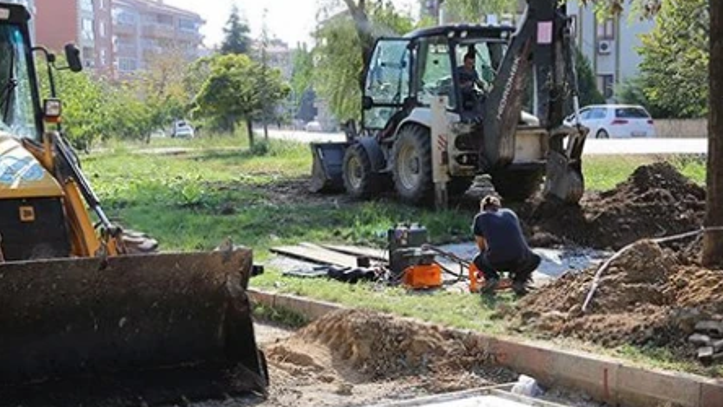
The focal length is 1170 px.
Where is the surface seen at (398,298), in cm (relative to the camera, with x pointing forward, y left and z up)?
(1071, -33, -87)

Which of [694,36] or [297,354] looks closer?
[297,354]

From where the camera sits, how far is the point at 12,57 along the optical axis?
9212 millimetres

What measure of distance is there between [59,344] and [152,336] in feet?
2.12

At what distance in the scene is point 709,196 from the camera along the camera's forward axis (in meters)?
9.58

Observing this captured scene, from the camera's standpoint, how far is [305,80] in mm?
40997

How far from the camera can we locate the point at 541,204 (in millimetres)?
15861

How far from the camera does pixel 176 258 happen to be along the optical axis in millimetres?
7783

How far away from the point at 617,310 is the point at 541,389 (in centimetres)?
117

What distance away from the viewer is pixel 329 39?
37476 millimetres

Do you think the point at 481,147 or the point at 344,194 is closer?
the point at 481,147

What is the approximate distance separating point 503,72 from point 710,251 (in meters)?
6.97

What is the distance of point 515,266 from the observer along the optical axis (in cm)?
1103

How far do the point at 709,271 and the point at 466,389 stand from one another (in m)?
2.35

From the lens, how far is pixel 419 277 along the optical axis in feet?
37.8

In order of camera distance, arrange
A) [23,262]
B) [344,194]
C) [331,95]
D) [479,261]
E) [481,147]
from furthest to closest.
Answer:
[331,95], [344,194], [481,147], [479,261], [23,262]

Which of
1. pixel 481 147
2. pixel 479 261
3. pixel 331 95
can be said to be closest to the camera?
pixel 479 261

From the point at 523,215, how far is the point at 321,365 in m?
8.12

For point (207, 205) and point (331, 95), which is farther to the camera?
point (331, 95)

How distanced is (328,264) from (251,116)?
35096mm

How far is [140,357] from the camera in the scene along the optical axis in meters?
7.74

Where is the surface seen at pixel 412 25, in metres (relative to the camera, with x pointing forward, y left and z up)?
(37.34, -1.61, 5.62)

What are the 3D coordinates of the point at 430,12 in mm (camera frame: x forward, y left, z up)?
(39119, -2271, 6314)
